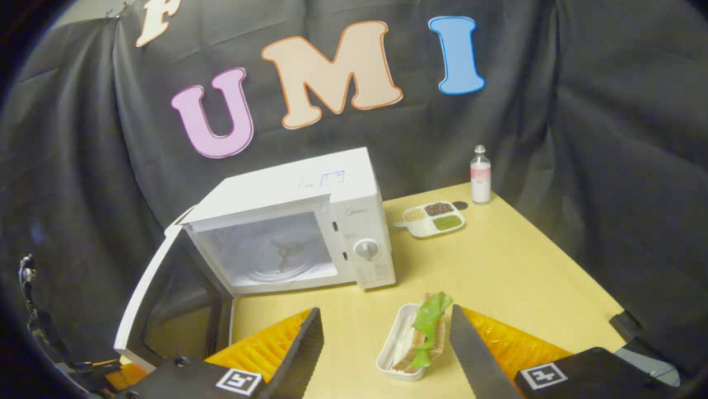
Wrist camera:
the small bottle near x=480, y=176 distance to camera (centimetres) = 67.7
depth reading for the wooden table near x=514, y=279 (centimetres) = 43.9
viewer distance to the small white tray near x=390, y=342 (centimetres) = 36.6
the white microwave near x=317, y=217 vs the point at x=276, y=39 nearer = white microwave near x=317, y=217
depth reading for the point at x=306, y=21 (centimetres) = 58.3
